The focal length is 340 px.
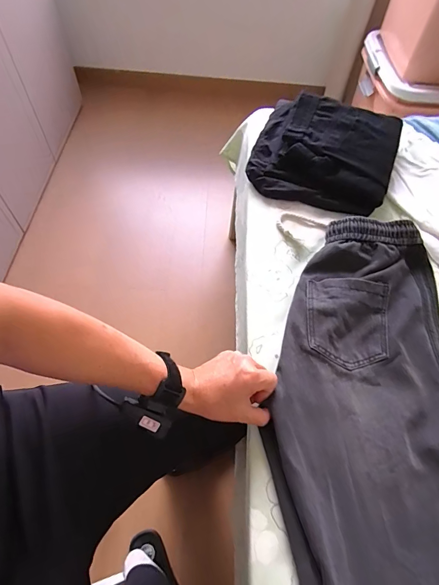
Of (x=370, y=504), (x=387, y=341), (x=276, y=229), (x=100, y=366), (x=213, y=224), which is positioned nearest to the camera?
(x=100, y=366)

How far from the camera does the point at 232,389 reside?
17.11 inches

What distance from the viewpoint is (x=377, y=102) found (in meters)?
1.396

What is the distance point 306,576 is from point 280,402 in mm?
193

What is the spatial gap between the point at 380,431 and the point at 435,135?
2.520 ft

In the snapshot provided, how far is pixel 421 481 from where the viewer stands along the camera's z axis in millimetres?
449

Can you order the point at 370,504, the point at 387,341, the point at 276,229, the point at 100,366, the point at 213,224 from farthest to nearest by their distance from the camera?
the point at 213,224 > the point at 276,229 > the point at 387,341 > the point at 370,504 > the point at 100,366

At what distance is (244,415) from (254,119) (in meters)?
0.783

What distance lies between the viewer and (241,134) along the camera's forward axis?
964 mm

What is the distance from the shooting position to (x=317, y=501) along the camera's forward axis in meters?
0.427

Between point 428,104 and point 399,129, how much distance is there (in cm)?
70.6

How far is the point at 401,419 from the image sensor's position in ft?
1.593

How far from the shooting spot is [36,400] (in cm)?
45.9

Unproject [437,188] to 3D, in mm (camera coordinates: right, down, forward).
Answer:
(484, -230, 754)

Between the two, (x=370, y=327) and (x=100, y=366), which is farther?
(x=370, y=327)

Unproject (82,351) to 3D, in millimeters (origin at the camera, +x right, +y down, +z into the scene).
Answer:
(-151, 65, 373)

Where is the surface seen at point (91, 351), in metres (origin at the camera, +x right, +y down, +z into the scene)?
(-0.142, 0.066, 0.377)

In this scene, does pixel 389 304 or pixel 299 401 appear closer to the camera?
pixel 299 401

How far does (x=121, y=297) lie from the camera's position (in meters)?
1.280

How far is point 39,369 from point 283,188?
22.37 inches

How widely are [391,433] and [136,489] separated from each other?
0.364m

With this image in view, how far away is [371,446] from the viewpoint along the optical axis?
0.469m

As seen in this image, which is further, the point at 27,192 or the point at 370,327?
the point at 27,192
